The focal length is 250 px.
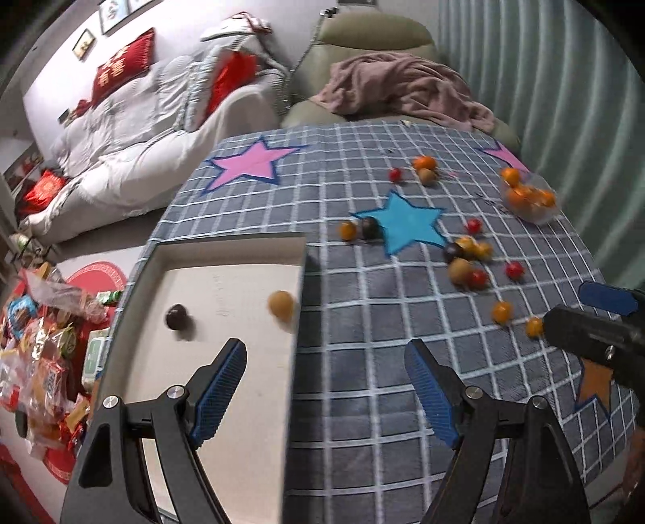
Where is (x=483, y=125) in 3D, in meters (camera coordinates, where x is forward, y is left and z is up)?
(0.690, -0.617, 0.587)

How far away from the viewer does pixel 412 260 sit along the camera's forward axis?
268 millimetres

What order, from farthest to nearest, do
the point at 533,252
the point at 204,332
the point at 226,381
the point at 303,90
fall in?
the point at 303,90 → the point at 533,252 → the point at 204,332 → the point at 226,381

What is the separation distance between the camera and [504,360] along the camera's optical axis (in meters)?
0.187

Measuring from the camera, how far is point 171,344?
22.0 centimetres

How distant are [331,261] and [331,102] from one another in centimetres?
78.5

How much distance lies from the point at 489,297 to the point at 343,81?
889 millimetres

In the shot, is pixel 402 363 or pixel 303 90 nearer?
pixel 402 363

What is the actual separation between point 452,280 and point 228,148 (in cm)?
54.6

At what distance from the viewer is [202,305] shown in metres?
0.249

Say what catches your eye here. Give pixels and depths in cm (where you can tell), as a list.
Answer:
- tan round fruit (281, 303): 22.1 cm
- shallow tray (226, 248): 27.5 cm
- blue star (405, 224): 30.4 cm
- clear bowl (538, 214)
- dark plum (177, 317): 21.7 cm

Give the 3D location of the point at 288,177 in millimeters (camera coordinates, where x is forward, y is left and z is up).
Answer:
(391, 61, 165)

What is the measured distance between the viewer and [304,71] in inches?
42.72

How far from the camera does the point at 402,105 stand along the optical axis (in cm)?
76.2

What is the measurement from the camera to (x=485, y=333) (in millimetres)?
207

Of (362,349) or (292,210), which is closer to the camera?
(362,349)

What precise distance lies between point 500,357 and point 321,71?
1.418 meters

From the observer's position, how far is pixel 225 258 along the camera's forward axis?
28.3 cm
